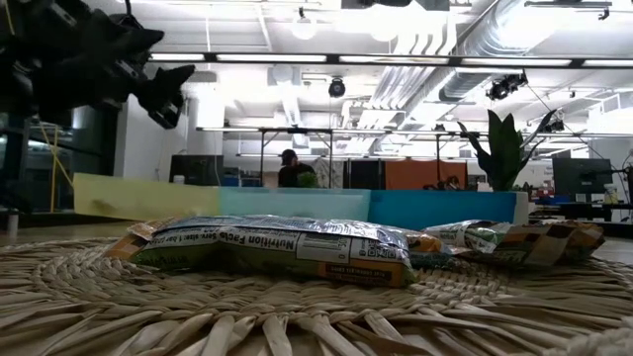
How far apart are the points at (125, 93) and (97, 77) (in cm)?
3.5
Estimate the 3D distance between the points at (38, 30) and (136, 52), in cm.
12.8
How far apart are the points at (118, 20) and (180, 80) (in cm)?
11.4
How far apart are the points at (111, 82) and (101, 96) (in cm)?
2.1
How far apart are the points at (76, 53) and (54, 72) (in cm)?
3.3
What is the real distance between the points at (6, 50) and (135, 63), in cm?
13.1
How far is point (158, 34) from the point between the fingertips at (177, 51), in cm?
2.7
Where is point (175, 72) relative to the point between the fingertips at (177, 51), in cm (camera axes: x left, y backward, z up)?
1.5, -2.9, -1.3
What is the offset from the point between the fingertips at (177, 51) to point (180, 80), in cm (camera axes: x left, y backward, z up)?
0.7, -2.5, -2.4
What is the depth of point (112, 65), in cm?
38.8
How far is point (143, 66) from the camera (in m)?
0.44
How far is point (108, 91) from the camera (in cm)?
37.8
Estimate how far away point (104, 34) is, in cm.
34.4
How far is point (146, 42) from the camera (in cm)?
33.3
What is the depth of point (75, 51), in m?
0.39
